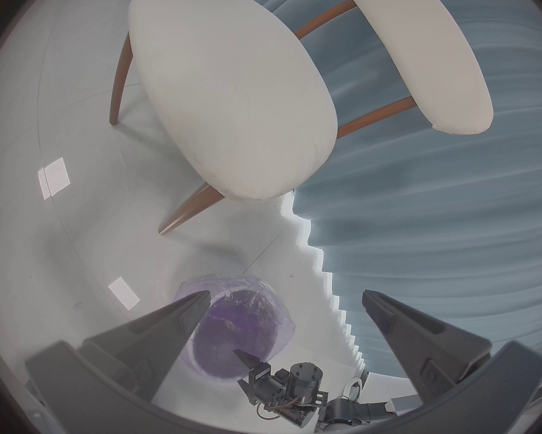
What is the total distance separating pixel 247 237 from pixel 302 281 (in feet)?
1.39

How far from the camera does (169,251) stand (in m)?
0.47

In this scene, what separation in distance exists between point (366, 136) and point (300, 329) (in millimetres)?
961

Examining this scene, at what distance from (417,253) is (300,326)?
0.69 metres

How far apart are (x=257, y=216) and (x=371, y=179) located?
502mm

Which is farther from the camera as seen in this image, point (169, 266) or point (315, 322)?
point (315, 322)

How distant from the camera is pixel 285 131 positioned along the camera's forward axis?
159 mm

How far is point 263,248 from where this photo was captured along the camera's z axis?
0.73 m

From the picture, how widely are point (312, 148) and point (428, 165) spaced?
1.713 ft

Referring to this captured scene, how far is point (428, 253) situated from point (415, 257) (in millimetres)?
61

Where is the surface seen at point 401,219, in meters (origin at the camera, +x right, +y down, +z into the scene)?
(0.533, 0.011, 0.550)

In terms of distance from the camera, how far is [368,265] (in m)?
0.75

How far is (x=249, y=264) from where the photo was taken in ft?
2.17

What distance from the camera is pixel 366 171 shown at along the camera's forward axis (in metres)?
0.55

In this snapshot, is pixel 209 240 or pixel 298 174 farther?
pixel 209 240

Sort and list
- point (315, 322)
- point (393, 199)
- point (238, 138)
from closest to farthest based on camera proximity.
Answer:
point (238, 138)
point (393, 199)
point (315, 322)

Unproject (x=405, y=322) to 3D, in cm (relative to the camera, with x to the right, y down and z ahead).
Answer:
(5.4, 4.3, 4.6)

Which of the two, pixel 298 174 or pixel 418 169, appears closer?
pixel 298 174

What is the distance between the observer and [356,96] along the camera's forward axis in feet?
1.32

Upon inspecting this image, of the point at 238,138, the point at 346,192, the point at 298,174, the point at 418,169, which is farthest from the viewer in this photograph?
the point at 346,192

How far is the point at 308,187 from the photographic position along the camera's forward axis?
2.543ft

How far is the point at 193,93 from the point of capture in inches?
3.84

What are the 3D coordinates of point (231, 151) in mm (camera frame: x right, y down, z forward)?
(-30, -49, 118)
